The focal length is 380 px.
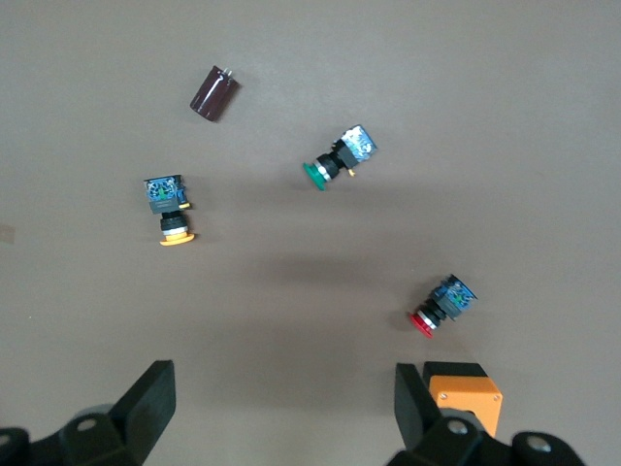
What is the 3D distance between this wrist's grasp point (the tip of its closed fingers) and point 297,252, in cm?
30.3

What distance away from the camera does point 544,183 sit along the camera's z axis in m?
0.44

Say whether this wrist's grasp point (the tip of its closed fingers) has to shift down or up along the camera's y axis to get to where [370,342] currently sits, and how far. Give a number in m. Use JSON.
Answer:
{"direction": "down", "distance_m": 0.082}

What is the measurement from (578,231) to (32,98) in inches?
25.95

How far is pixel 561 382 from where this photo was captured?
510 mm

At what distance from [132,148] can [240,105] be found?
13.6 centimetres

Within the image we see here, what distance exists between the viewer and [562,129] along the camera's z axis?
42.4cm

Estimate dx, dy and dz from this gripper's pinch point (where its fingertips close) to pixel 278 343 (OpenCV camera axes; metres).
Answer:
(-0.034, 0.084, 0.333)

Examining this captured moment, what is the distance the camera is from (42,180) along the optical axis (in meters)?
0.44

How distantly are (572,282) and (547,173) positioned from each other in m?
0.15

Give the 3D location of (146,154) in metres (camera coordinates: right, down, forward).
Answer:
(-0.194, -0.093, 0.435)

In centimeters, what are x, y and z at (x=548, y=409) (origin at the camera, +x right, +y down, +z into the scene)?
(33.0, 24.4, 52.0)

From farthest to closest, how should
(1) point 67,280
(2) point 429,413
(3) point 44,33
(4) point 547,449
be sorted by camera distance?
(1) point 67,280
(3) point 44,33
(2) point 429,413
(4) point 547,449

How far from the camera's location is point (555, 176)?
1.435 ft

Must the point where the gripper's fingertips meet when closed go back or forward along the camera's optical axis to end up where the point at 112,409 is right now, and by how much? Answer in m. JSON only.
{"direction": "back", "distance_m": 0.050}

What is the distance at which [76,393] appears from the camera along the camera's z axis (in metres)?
0.52

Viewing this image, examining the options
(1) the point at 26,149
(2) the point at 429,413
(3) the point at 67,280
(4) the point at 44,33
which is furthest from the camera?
(3) the point at 67,280

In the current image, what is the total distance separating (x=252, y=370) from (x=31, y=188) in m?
0.35

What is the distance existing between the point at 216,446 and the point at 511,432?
424 mm

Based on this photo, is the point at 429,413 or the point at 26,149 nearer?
the point at 429,413

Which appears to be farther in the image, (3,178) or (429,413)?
(3,178)

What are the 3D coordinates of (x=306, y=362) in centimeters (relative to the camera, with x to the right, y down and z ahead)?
(-0.9, 17.2, 50.4)

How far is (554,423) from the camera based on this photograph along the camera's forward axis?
0.53 metres

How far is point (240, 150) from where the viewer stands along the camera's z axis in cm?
43.3

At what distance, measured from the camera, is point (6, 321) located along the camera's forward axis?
49.1 centimetres

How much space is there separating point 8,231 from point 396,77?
50.0cm
